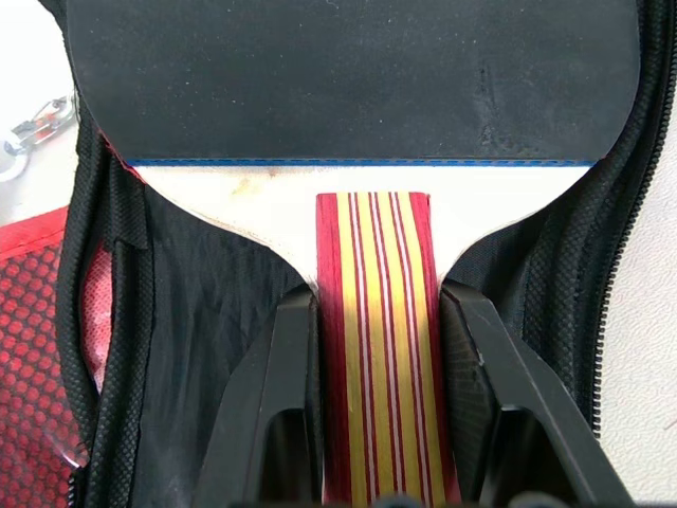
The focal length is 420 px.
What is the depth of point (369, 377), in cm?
7.7
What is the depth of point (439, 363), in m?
0.080
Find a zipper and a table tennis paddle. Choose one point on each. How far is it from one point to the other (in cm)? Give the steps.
Zipper: pixel (600, 339), depth ≈ 10.7 cm
Table tennis paddle: pixel (252, 108), depth ≈ 9.6 cm
Difference across the image ≈ 10.4 cm
Depth difference = 10.7 - 9.6 = 1.1 cm
Total distance = √(difference across the image² + depth difference²) = √(10.4² + 1.1²) = 10.5 cm
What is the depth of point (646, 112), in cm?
11.5
